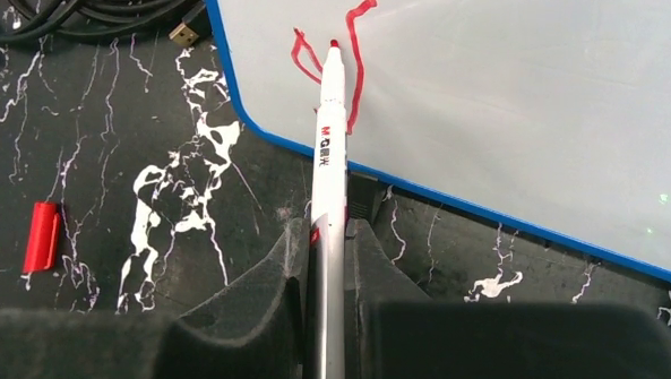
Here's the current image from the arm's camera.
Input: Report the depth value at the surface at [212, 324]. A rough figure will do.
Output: About 3 in
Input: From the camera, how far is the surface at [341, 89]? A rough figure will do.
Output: About 7 in
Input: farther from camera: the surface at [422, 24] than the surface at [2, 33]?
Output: No
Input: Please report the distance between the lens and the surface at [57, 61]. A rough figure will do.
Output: About 12 in
